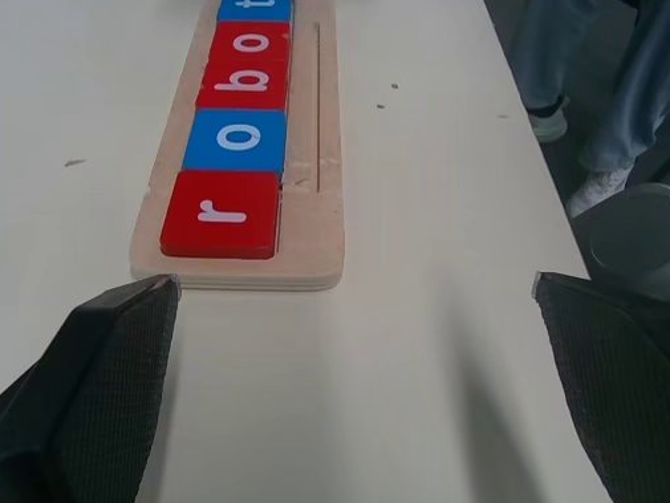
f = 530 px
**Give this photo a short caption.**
Letter tiles on a white table

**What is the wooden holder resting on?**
a white tabletop

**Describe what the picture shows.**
A gripper with two dark, textured fingers is over a white table where red and blue letter tiles sit in a wooden tray, and a person's legs and shoes can be seen beyond the table's edge.

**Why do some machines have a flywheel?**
A flywheel stores spinning energy and helps keep the machine's speed steady.

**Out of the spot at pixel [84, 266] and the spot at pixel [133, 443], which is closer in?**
The spot at pixel [133, 443].

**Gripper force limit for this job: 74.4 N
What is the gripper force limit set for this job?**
74.4 N

